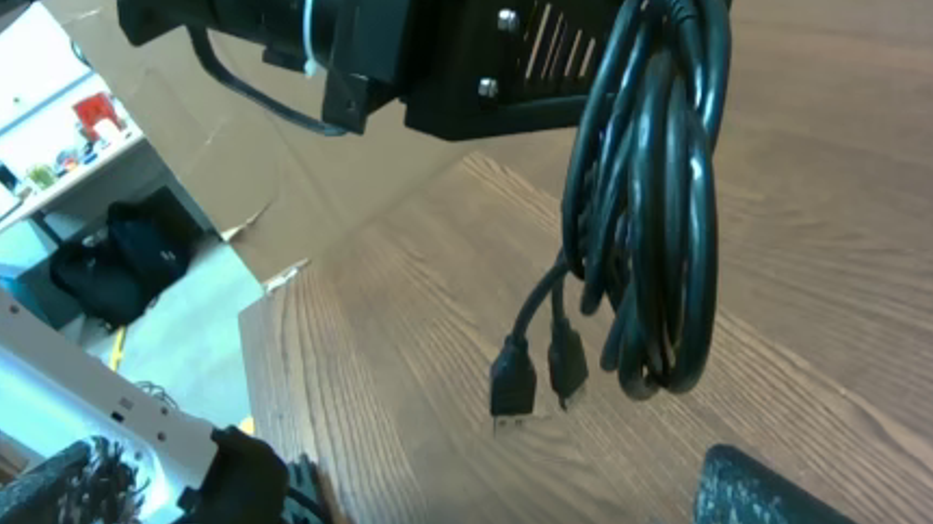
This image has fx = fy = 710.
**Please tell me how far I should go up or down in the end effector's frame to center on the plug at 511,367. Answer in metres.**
down 0.079

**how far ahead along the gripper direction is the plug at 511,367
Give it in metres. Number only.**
0.133

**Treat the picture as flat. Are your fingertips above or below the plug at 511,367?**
below

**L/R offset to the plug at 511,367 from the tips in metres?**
right 0.031

